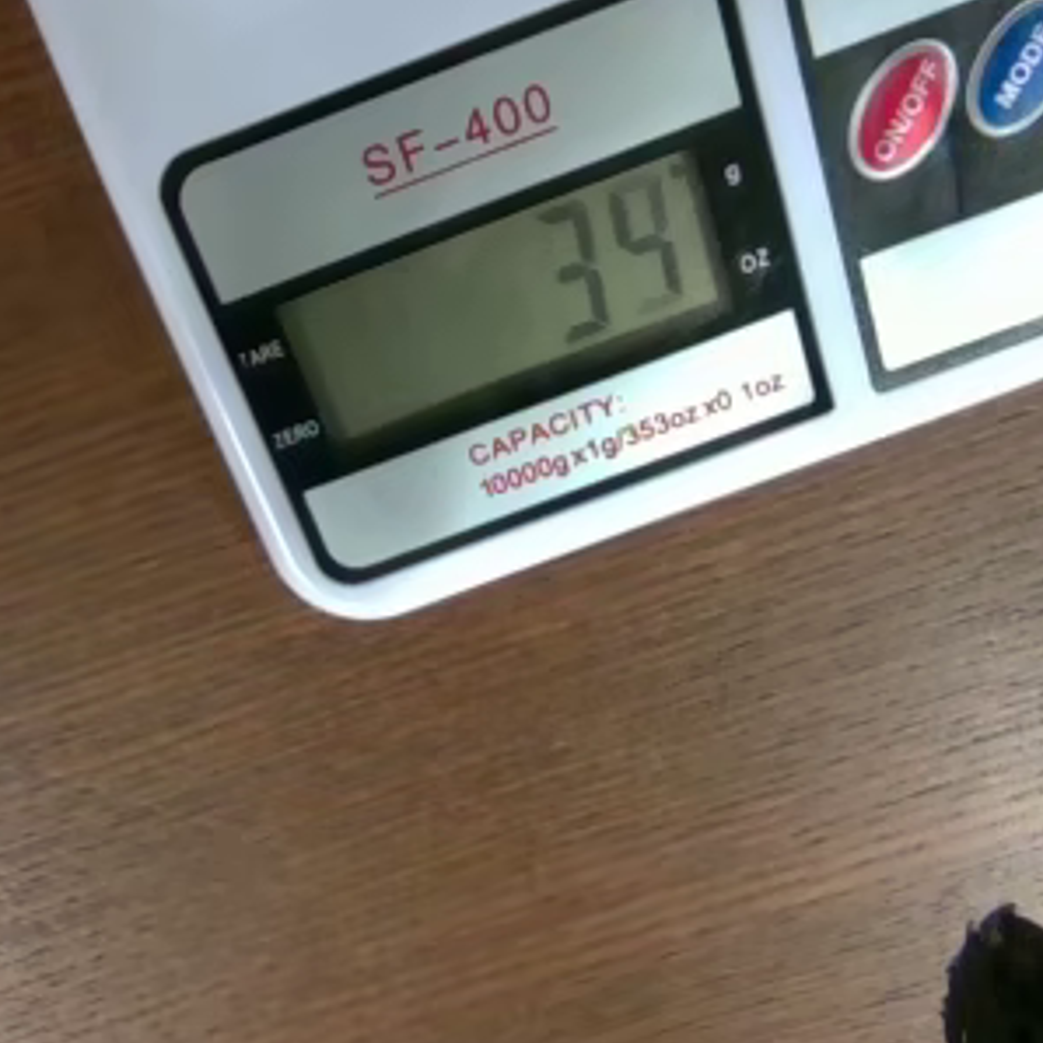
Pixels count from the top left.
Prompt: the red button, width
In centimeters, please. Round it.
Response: Roughly 1 cm

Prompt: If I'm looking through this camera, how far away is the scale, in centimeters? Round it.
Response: Roughly 14 cm

